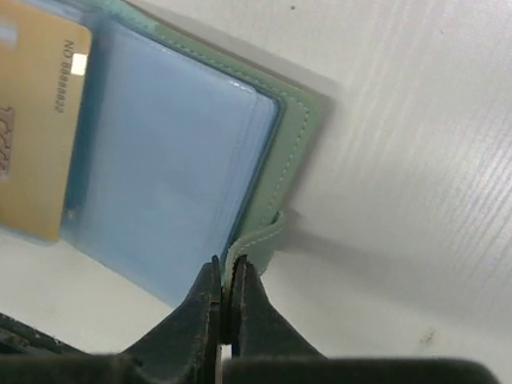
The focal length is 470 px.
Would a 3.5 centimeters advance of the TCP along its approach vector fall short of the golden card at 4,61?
Yes

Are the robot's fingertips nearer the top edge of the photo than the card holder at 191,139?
No

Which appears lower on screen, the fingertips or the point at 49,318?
The point at 49,318

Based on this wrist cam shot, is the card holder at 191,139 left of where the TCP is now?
Yes

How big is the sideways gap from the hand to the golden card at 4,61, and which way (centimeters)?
left 7.5

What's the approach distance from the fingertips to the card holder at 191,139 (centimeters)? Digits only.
3.6

